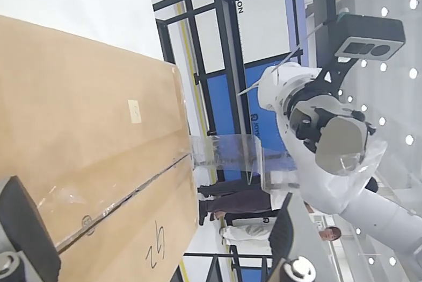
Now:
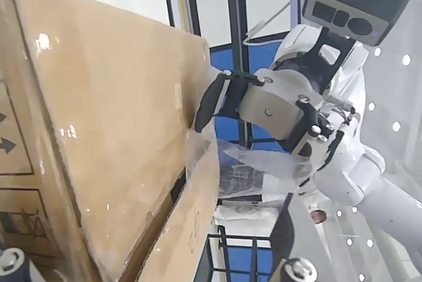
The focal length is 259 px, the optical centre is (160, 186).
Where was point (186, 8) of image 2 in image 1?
[187, 37]
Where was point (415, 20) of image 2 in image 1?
[418, 34]
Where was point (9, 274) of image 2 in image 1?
on the gripper
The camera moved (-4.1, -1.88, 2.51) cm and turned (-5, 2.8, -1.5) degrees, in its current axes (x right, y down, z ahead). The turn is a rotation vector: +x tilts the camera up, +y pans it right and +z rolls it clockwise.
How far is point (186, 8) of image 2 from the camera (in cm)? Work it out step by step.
Match in image 1: (187, 37)
Lens distortion: small
Without the rotation = (187, 37) rotated by (5, -2.8, 1.5) degrees = (180, 7)
Shift in x = 180 - 186 = -6 px, too small to triangulate
Estimated depth ≈ 274.0 cm
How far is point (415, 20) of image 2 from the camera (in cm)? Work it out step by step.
Match in image 1: (418, 34)
Lens distortion: too large to triangulate
Estimated depth ≈ 394.7 cm
